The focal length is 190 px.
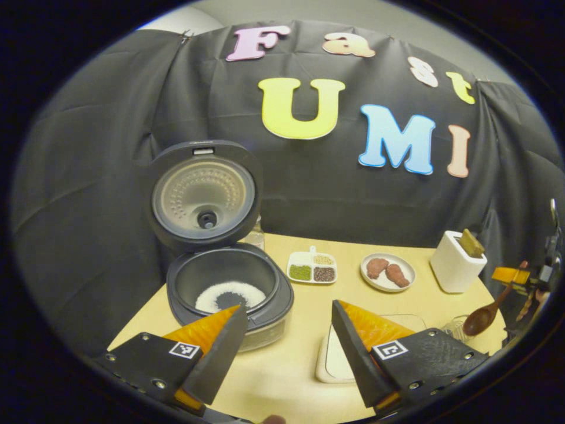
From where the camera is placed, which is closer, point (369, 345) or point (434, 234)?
point (369, 345)

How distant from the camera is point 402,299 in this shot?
0.43 meters

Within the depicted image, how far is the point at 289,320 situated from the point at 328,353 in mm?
121

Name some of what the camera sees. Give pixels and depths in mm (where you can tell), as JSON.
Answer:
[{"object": "table", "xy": [290, 364]}, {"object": "small wire basket", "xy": [458, 327]}, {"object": "rice cooker", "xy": [231, 294], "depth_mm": 417}]

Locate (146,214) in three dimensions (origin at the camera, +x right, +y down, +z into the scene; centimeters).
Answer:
(-26.7, 0.2, 30.0)

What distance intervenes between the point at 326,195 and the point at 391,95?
589 mm

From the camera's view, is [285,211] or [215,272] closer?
[215,272]

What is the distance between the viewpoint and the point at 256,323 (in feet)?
0.86

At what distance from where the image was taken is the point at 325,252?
70.5cm

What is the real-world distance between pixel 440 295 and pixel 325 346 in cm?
46.4

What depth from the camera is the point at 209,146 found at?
0.945ft

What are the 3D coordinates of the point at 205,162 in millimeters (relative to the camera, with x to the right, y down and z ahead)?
(-140, -101, 310)

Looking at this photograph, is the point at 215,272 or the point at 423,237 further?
the point at 423,237

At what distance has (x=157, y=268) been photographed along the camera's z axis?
0.78 metres

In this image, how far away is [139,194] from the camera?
674mm

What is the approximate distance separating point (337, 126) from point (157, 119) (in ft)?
2.77

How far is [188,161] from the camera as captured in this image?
0.945 feet

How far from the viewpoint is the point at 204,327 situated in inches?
3.65
